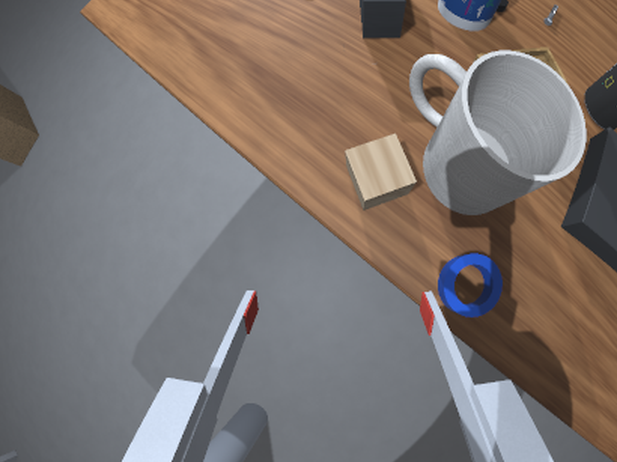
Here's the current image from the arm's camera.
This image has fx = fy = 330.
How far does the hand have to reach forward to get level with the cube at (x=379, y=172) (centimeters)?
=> About 9.1 centimeters along the axis.
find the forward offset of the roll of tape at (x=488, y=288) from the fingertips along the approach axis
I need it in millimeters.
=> The roll of tape at (x=488, y=288) is 75 millimeters ahead.
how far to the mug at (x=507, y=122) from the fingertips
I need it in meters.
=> Looks like 0.192 meters.
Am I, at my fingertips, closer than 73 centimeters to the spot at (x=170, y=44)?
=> yes
